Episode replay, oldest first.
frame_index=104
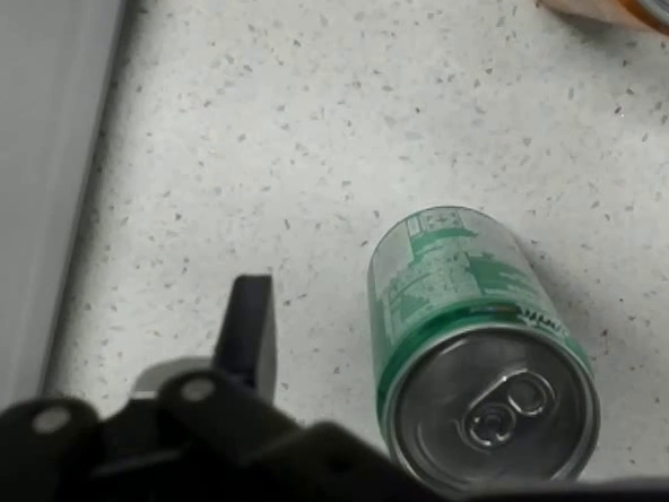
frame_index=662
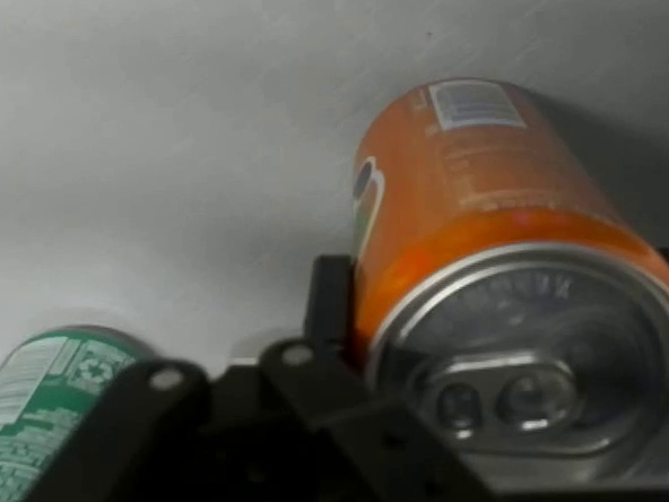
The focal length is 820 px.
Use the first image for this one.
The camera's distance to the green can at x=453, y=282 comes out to 0.223 m.
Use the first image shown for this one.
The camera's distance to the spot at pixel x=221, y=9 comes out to 0.275 m.
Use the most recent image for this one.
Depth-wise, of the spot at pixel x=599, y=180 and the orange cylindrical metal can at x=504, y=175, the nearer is the orange cylindrical metal can at x=504, y=175.
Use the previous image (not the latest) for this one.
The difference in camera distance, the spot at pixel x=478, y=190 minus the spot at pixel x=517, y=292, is 0.079 m.
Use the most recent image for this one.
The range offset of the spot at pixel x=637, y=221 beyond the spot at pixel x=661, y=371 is 0.097 m.
